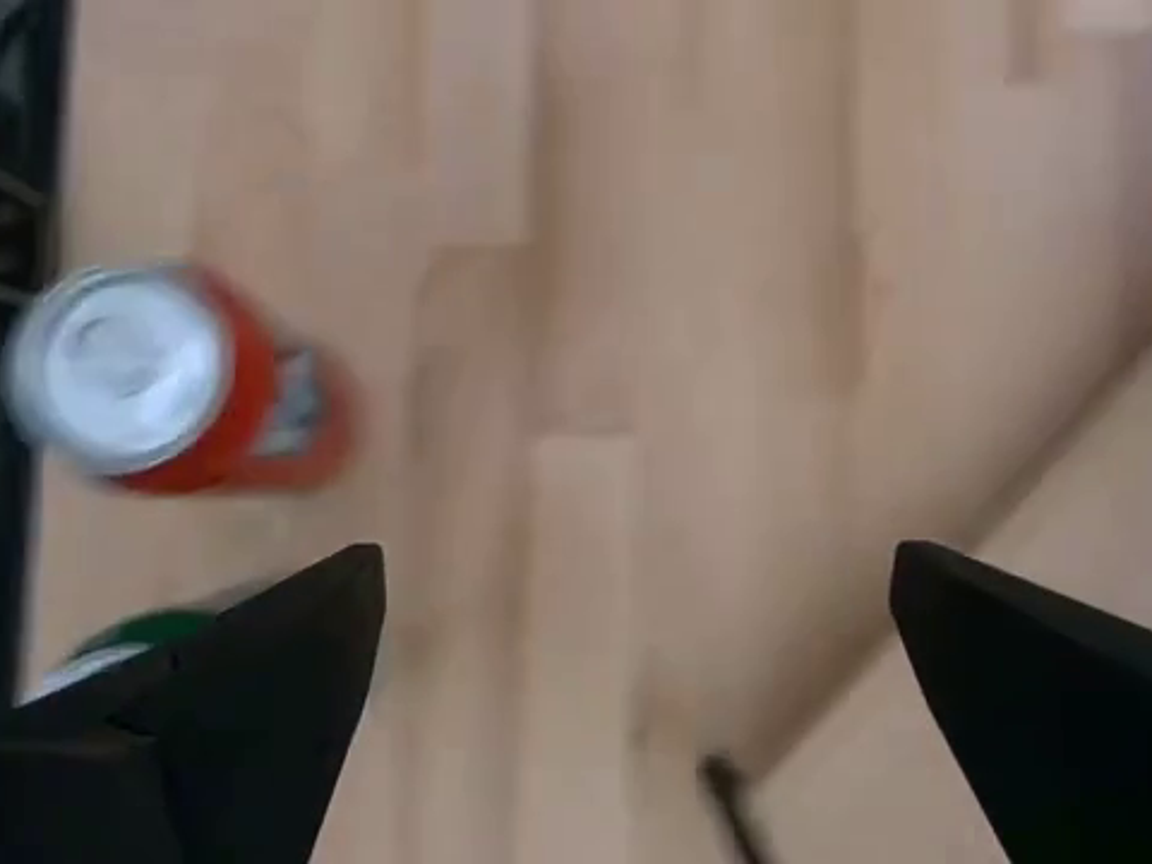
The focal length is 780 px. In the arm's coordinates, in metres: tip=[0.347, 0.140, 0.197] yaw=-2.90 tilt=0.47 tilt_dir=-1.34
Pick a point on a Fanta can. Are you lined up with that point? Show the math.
Fanta can: at (162, 382)
Where the gripper would land: (598, 539)
Offset right in the image ~ -0.113 m
Offset up in the image ~ 0.041 m
Image right, in the arm's axes = (cos(yaw), sin(yaw)) = (cos(-2.90), sin(-2.90)) = (-0.971, -0.239)
Image up, in the arm's axes = (-sin(yaw), cos(yaw)) = (0.239, -0.971)
Move = offset right * image right + offset up * image up = -0.113 * (-0.971, -0.239) + 0.041 * (0.239, -0.971) = (0.120, -0.013) m
Target = tip + move = (0.347, 0.140) + (0.120, -0.013) = (0.467, 0.127) m
Length of the move = sqrt(0.120**2 + (-0.013)**2) = 0.121 m
Lined up (within 0.02 m)? 0.121 >= 0.02, so no
